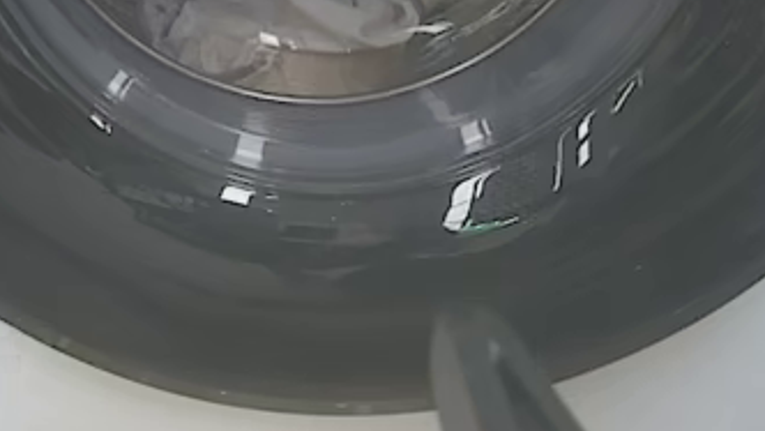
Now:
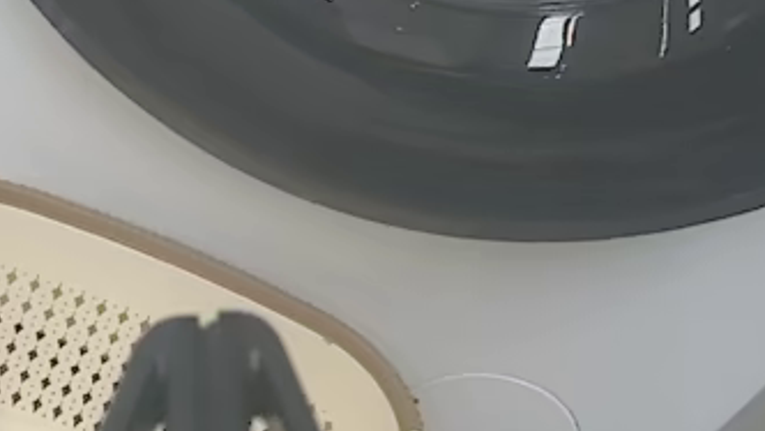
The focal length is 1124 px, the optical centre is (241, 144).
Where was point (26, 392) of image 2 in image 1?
out of view
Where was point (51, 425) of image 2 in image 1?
out of view
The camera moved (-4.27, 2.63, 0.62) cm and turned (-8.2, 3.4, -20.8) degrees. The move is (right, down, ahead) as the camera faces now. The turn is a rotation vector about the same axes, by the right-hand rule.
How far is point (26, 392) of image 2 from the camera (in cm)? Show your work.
Match in image 1: out of view, so can't triangulate
Estimated depth ≈ 59.7 cm
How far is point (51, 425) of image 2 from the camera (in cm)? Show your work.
Match in image 1: out of view, so can't triangulate
Estimated depth ≈ 60.0 cm
